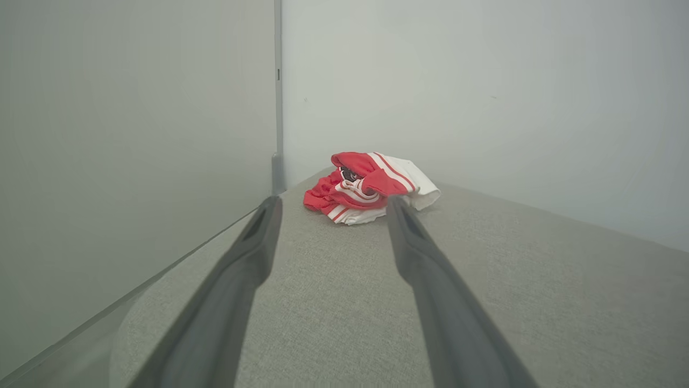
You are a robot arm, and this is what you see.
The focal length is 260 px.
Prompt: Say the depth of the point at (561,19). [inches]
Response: I'd say 19.1 inches.

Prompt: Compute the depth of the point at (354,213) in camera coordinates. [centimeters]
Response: That's 36.9 centimeters.

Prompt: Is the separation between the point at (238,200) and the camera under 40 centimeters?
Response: no

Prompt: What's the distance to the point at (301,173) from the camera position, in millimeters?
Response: It's 955 millimeters away.

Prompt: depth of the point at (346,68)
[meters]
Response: Somewhere near 0.723 meters.

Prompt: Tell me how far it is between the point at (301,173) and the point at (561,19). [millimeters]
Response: 792 millimeters

